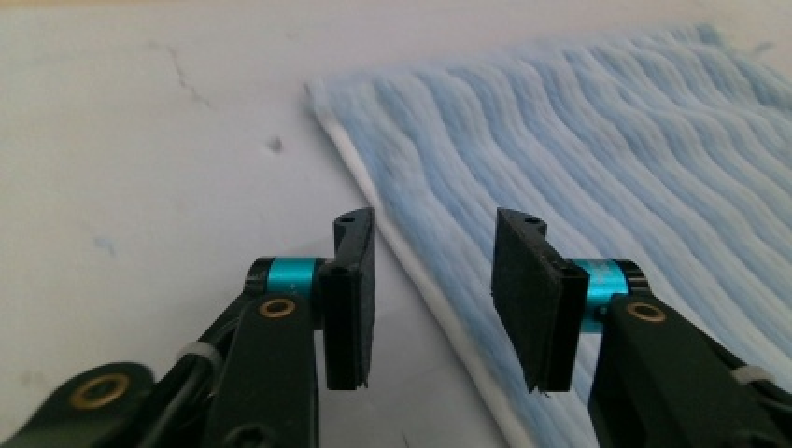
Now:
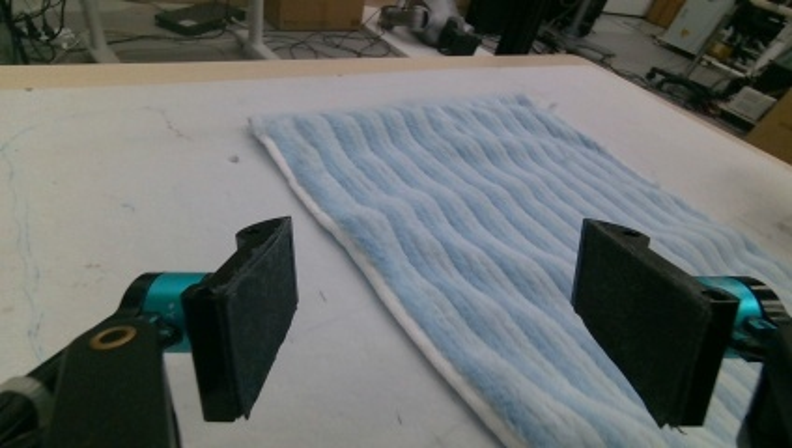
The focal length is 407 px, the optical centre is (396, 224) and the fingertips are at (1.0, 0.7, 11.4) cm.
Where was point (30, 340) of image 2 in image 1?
out of view
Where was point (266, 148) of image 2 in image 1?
[333, 142]
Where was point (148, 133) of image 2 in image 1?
[149, 94]
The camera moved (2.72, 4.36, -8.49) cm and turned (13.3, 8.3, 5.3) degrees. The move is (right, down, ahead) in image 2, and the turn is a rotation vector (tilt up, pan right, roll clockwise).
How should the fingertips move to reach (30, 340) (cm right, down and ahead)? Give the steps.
In image 1: out of view, so can't triangulate
Depth ~ 12.9 cm
Right of the camera = (x - centre x) * depth / focal length = (30 - 396) * 12.9 / 407 = -11.6 cm
Down from the camera = (y - centre y) * depth / focal length = (340 - 224) * 12.9 / 407 = 3.7 cm
From the fingertips = (right, down, depth) - fingertips = (-11.6, 3.7, 12.9) - (1.0, 0.7, 11.4) = (-12.6, 3.0, 1.5) cm
Is that point where the fingertips would close? no
